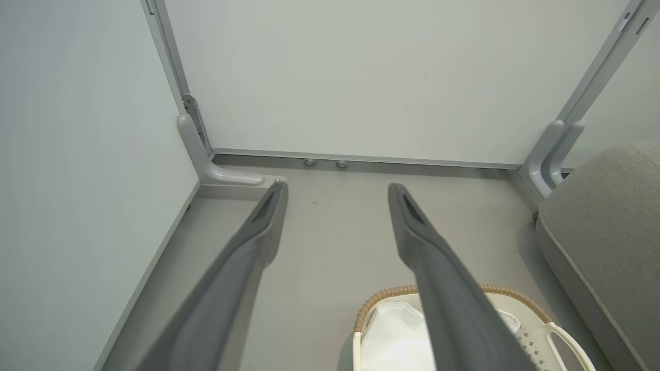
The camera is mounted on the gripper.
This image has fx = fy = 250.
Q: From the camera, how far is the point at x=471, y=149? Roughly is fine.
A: 748 millimetres.
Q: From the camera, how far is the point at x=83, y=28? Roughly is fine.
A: 300 millimetres.
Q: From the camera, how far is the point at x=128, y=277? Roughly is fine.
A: 405 millimetres.
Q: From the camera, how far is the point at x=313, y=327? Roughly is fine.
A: 490 millimetres.
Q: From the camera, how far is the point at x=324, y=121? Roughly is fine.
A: 693 millimetres.
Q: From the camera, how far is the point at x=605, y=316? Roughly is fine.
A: 413 millimetres.
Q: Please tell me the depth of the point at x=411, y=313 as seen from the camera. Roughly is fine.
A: 415 millimetres.
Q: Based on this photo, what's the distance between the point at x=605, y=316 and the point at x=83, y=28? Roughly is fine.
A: 927 millimetres.
